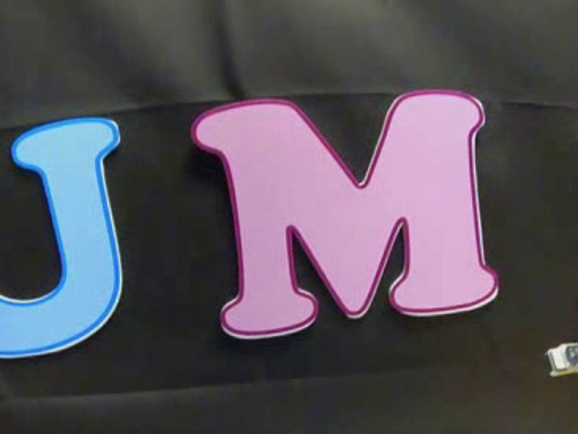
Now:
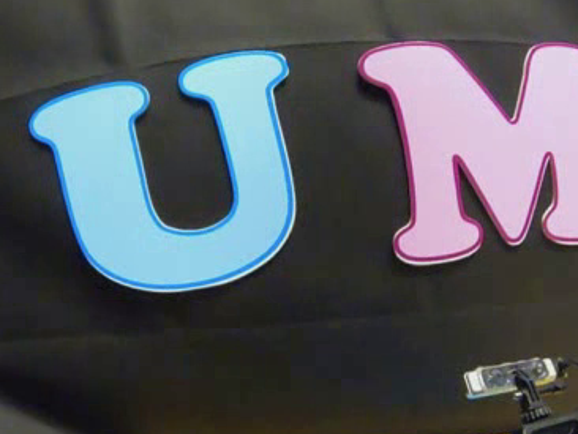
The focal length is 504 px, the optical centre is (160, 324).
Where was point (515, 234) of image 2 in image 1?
[356, 307]
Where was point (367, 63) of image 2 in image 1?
[201, 128]
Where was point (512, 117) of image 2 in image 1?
[361, 181]
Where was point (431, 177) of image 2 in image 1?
[262, 250]
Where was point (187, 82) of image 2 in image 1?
[19, 152]
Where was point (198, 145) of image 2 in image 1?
[29, 217]
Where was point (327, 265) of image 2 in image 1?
[156, 339]
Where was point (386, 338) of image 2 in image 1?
[221, 418]
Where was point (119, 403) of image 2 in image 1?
out of view
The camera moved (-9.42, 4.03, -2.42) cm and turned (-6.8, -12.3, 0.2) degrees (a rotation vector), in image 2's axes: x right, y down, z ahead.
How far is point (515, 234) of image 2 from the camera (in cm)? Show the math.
Same point in image 1: (356, 307)
Lens distortion: too large to triangulate
Depth by eye ≈ 52.8 cm
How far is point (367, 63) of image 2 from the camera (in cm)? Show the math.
Same point in image 1: (201, 128)
Lens distortion: too large to triangulate
Depth by eye ≈ 51.2 cm
